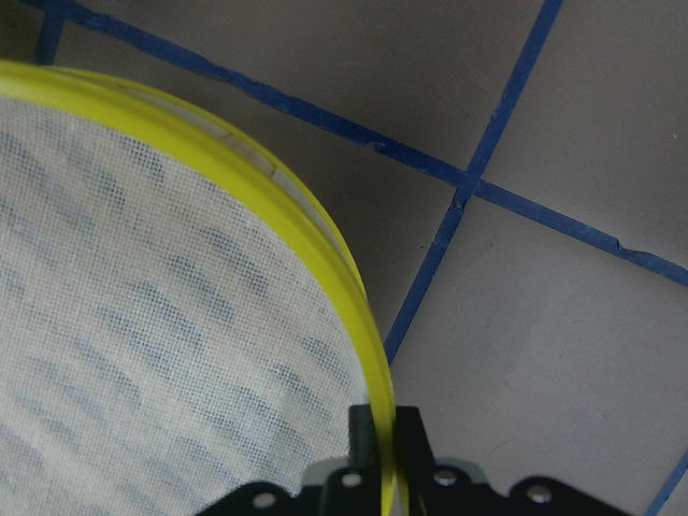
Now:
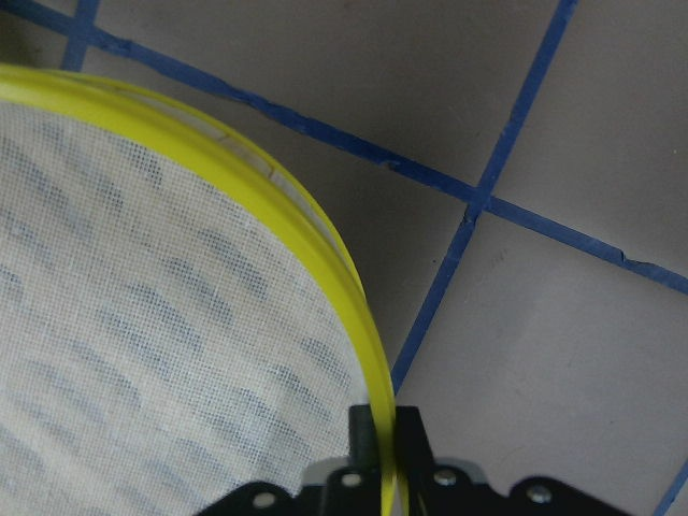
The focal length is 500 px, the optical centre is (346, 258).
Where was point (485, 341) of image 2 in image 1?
[474, 330]
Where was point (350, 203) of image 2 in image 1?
[335, 186]
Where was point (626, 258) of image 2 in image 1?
[622, 247]
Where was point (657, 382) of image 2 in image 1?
[652, 376]
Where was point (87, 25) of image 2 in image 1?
out of view
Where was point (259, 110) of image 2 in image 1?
[241, 88]
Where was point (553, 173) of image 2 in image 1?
[545, 157]
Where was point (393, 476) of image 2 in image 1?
on the gripper
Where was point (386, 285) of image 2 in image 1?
[371, 271]
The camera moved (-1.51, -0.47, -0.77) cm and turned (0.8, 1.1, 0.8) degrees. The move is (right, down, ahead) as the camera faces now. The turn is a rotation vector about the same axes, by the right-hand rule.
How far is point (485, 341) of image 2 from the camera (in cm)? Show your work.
In image 1: (474, 330)
Lens distortion: small
With the camera's turn undone = (474, 330) rotated by (-0.8, -1.1, -0.8) degrees = (465, 335)
Disparity in x = 465 − 485 = -20 px
Pixels from centre = 465 − 346 = 119 px
Depth = (focal length × move right − pixels from centre × move ahead) ÷ disparity = (500 × (-1.51) − 119 × (-0.77)) ÷ (-20) = (-755 − (-91.63)) ÷ (-20) = -663.37 ÷ (-20) = 33.2 cm
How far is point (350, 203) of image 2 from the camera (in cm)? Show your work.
In image 1: (335, 186)
Lens distortion: small
With the camera's turn undone = (335, 186) rotated by (-0.8, -1.1, -0.8) degrees = (324, 193)
Disparity in x = 324 − 350 = -26 px
Pixels from centre = 324 − 346 = -22 px
Depth = (focal length × move right − pixels from centre × move ahead) ÷ disparity = (500 × (-1.51) − (-22) × (-0.77)) ÷ (-26) = (-755 − 16.94) ÷ (-26) = -771.94 ÷ (-26) = 29.7 cm
